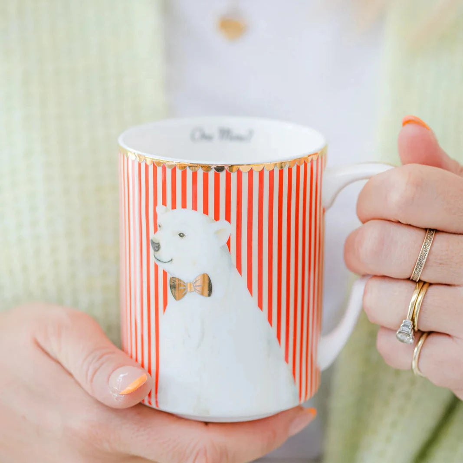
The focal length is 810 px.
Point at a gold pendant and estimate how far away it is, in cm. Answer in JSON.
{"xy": [232, 26], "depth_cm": 38.4}
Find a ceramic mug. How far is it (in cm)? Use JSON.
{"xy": [228, 263], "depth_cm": 27.4}
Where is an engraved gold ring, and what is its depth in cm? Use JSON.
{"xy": [423, 254], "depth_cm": 28.8}
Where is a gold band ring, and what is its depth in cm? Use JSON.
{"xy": [408, 322], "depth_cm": 29.6}
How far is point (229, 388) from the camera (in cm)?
28.4
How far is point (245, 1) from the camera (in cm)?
38.4
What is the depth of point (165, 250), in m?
0.28
